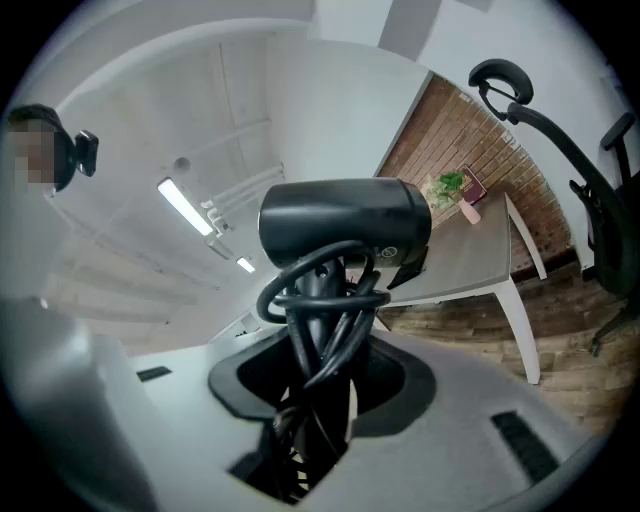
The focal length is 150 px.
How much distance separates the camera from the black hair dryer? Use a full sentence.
The distance between the camera and the black hair dryer comes out to 0.10 m.
